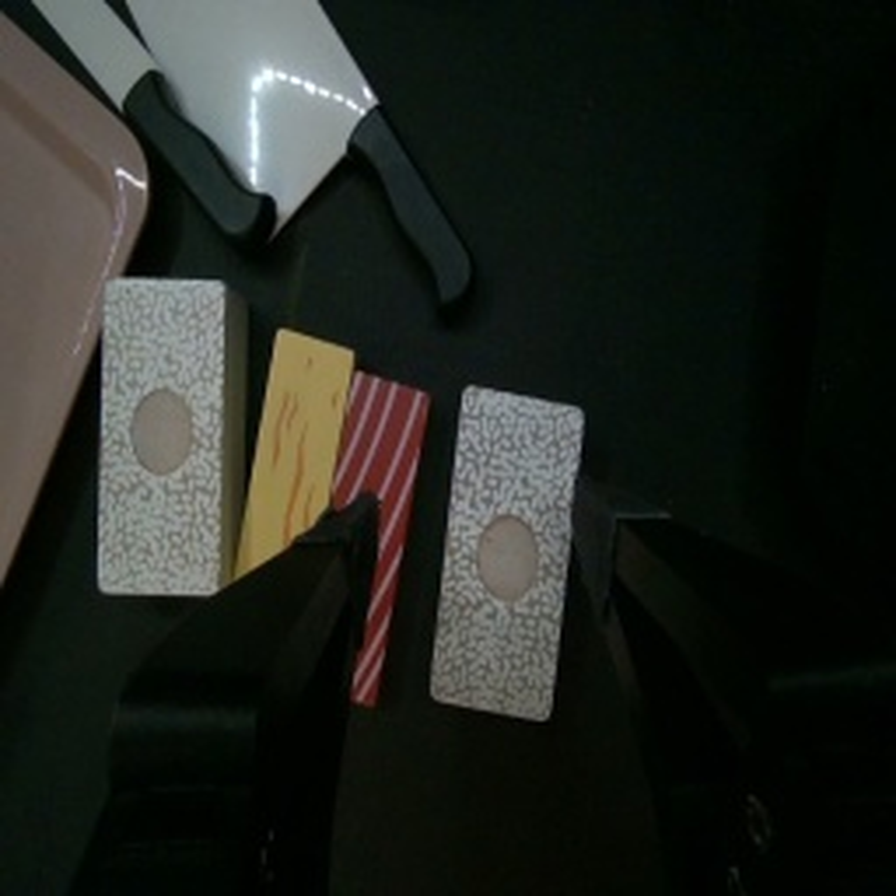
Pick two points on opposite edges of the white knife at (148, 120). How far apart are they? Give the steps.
Real size: about 1.4 cm
Edge pixels: (135, 132), (170, 103)
Apparent size = sqrt((170 - 135)^2 + (132 - 103)^2) = 45 px
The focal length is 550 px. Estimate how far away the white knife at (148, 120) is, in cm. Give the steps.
Depth = focal length * real size / apparent size = 550 * 1.4 / 45 = 17.1 cm
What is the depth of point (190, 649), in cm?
7.9
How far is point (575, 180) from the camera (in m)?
0.184
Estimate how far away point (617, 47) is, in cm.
18.5
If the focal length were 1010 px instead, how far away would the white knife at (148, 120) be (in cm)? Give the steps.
Depth = focal length * real size / apparent size = 1010 * 1.4 / 45 = 31.4 cm
